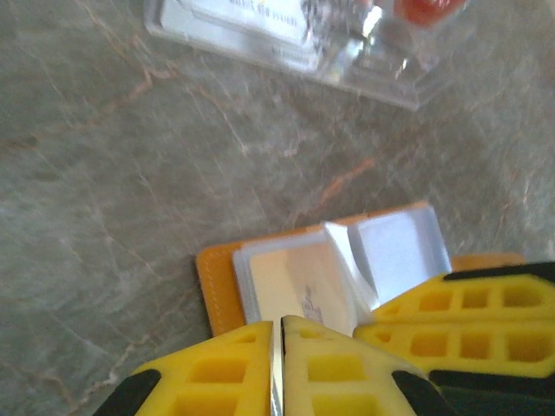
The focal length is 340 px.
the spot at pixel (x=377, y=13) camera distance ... 21.1 centimeters
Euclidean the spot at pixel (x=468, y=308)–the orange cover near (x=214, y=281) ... 9.1 centimeters
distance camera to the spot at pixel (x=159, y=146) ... 14.4 centimeters
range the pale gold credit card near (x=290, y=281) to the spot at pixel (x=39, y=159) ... 10.7 centimeters
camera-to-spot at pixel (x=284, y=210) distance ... 17.0 centimeters
